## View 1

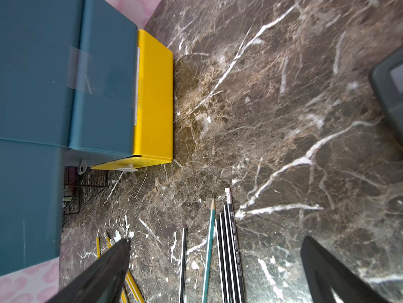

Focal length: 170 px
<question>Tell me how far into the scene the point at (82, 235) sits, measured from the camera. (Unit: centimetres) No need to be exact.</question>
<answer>56 centimeters</answer>
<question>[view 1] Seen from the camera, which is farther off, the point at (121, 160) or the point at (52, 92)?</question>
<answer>the point at (121, 160)</answer>
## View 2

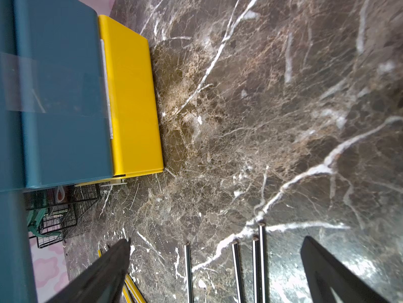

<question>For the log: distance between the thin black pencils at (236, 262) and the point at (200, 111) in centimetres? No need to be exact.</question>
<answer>18 centimeters</answer>
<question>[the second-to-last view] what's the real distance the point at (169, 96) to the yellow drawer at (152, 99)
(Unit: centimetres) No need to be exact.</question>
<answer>4 centimeters</answer>
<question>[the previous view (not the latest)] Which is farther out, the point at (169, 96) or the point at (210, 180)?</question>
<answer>the point at (169, 96)</answer>
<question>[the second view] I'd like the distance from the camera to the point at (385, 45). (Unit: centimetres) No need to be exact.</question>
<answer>11 centimeters</answer>
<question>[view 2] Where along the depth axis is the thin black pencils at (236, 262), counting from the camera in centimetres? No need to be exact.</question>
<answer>19 centimeters</answer>
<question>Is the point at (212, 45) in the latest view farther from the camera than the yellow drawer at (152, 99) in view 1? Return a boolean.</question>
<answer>false</answer>
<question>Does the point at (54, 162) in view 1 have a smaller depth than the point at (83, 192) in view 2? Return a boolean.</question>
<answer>true</answer>
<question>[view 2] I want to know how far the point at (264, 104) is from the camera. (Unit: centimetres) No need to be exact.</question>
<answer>17 centimeters</answer>
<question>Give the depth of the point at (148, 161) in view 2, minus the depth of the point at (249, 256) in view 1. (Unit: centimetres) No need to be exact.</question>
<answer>4 centimeters</answer>
